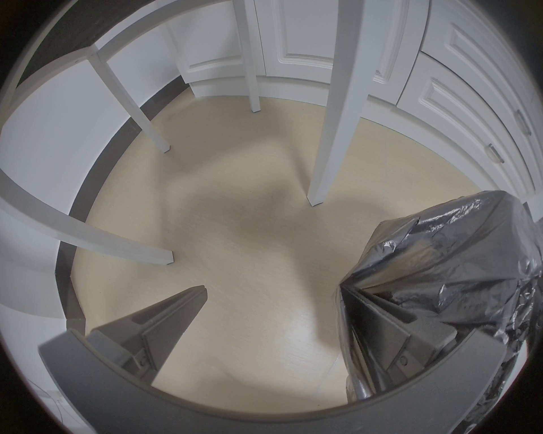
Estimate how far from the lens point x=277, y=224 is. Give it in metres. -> 0.280m
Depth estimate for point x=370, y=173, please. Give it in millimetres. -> 298mm
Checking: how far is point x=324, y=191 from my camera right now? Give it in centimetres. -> 23.8cm
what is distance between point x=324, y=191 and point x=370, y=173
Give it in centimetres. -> 16.9cm
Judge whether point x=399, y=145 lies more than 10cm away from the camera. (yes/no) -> yes
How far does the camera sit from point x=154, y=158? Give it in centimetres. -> 40.4cm
